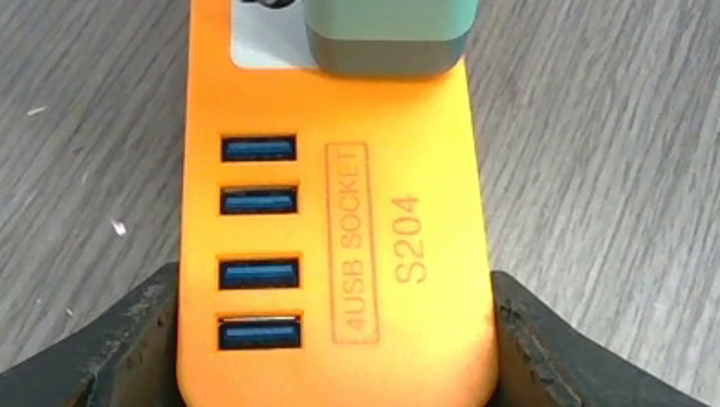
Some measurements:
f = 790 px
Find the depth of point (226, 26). 5.4 in
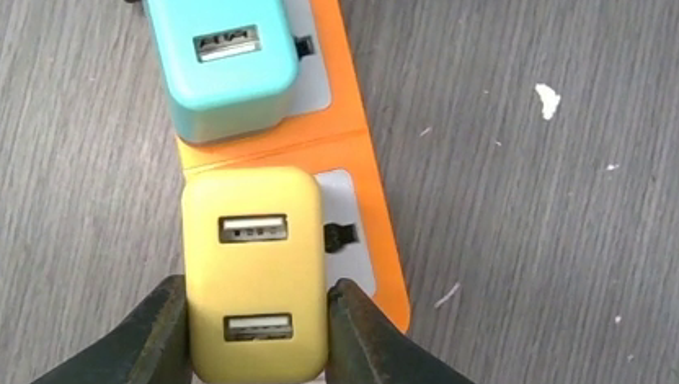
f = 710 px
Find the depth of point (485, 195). 8.4 in
